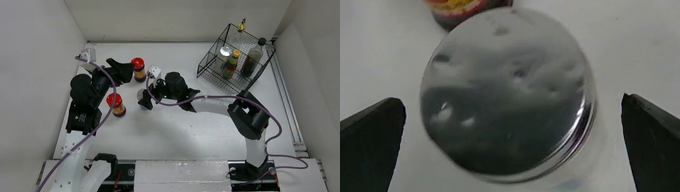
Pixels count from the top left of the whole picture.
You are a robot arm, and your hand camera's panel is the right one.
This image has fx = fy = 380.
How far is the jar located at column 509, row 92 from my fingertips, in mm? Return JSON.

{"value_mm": 29}

